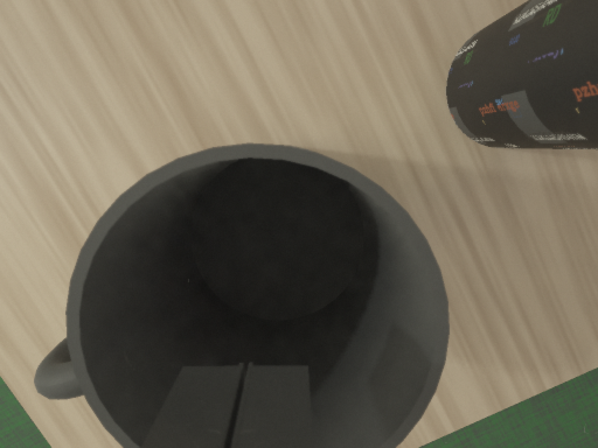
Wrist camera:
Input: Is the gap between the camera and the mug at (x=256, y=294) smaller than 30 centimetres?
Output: Yes.
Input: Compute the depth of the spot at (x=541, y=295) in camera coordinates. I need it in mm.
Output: 202
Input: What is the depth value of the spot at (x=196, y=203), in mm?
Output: 187
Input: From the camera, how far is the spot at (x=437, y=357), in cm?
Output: 9.5
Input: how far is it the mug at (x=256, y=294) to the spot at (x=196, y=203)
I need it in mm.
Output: 51
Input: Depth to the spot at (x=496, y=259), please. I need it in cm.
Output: 19.9
